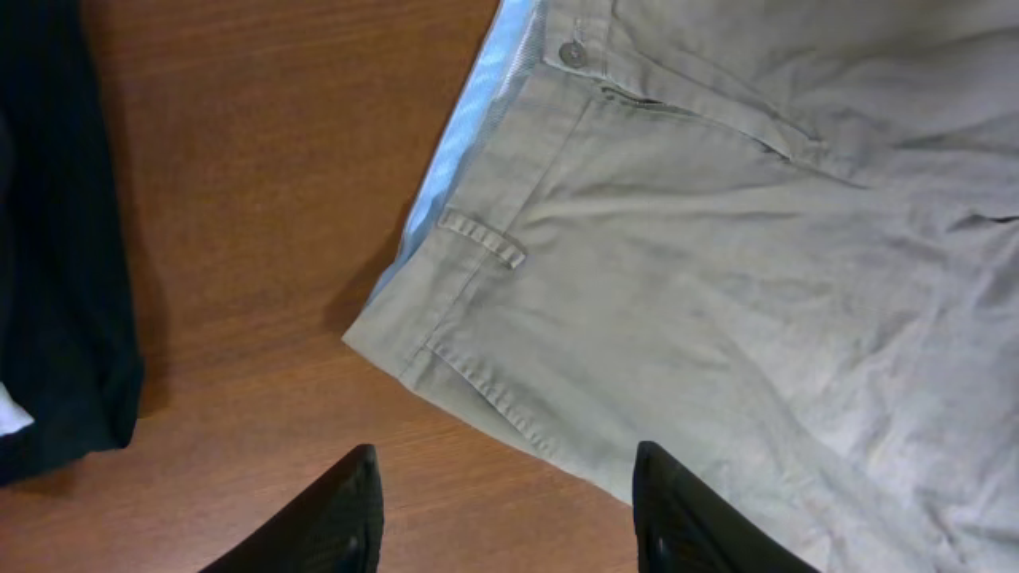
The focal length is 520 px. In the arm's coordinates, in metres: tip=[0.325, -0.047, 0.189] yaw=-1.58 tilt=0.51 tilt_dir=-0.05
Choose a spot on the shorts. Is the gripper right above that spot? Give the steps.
Shorts: pixel (706, 277)
Spot straight below the gripper: (503, 365)
Error right in the image: about 0.117 m
Error up in the image: about 0.052 m
Image right, in the arm's axes = (cos(yaw), sin(yaw)) = (cos(-1.58), sin(-1.58)) = (-0.009, -1.000)
Image up, in the arm's axes = (-sin(yaw), cos(yaw)) = (1.000, -0.009)
Move = error right * image right + error up * image up = 0.117 * (-0.009, -1.000) + 0.052 * (1.000, -0.009) = (0.051, -0.117) m
Goal = tip + move = (0.325, -0.047) + (0.051, -0.117) = (0.376, -0.164) m
Distance to move = sqrt(0.051^2 + (-0.117)^2) = 0.128 m
Lined up (within 0.02 m)? 0.128 >= 0.02, so no
